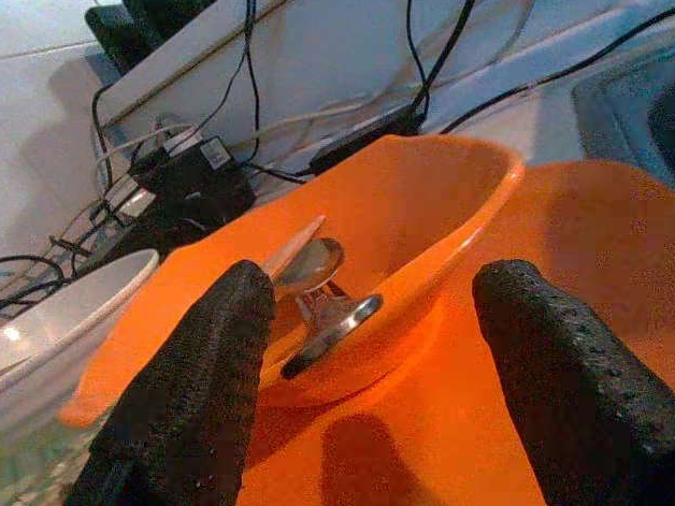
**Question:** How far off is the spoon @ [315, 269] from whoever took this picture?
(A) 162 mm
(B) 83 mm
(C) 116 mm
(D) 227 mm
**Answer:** (D) 227 mm

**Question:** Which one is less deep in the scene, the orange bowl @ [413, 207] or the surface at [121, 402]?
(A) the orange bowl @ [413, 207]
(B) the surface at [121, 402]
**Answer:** (B) the surface at [121, 402]

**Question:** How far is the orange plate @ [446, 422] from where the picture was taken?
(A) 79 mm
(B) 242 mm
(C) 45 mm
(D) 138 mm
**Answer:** (D) 138 mm

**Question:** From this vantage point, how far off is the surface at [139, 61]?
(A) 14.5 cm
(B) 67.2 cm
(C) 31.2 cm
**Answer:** (B) 67.2 cm

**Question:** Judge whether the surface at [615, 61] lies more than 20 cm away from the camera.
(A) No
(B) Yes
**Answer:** (B) Yes

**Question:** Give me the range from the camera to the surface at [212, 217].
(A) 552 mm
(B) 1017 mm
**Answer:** (A) 552 mm

